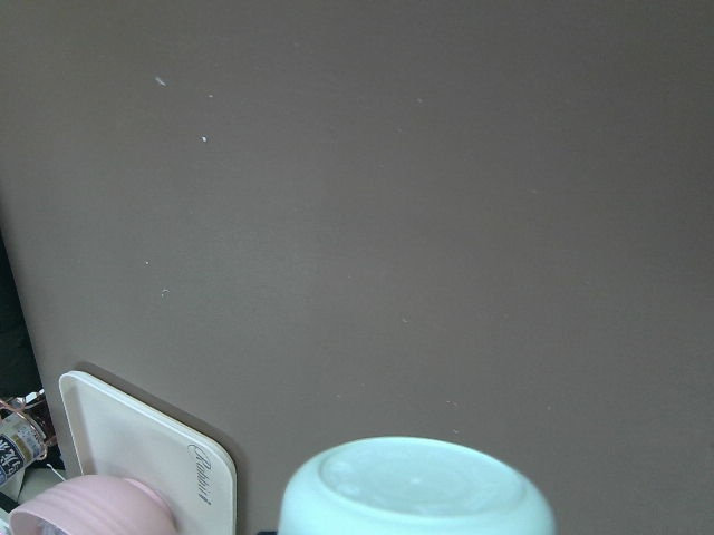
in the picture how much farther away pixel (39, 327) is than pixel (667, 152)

0.310 m.

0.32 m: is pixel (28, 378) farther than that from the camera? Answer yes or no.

Yes.

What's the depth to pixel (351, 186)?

0.293 m.

